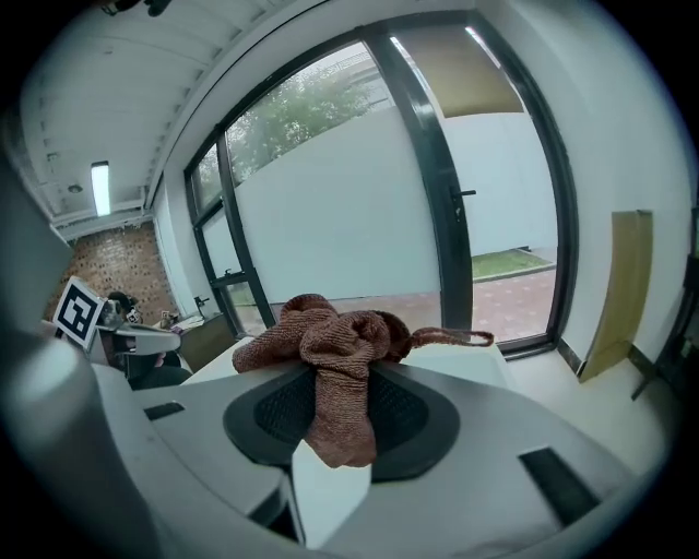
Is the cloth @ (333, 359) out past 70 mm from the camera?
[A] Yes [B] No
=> [A] Yes
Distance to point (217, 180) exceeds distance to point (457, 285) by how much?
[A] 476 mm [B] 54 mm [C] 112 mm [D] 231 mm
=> [A] 476 mm
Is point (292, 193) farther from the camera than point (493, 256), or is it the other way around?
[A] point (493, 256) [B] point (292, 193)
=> [B] point (292, 193)
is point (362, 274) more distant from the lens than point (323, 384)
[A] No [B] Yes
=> [B] Yes
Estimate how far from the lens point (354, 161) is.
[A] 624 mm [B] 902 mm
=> [B] 902 mm
